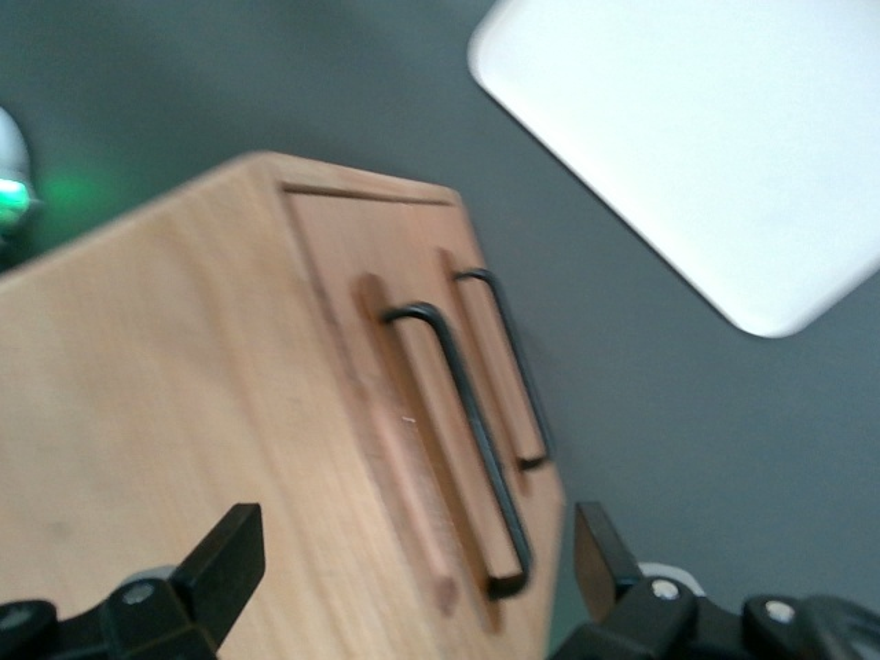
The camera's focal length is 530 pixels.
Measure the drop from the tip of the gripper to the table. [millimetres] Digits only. 394
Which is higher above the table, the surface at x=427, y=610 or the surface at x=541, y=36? surface at x=427, y=610
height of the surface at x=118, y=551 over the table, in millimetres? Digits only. 335
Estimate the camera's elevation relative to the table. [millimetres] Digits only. 527
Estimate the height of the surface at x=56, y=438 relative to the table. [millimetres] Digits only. 332
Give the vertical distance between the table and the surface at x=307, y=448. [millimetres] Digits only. 335
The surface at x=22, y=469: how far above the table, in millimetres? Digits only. 332
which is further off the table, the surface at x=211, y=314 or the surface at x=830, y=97 surface at x=211, y=314
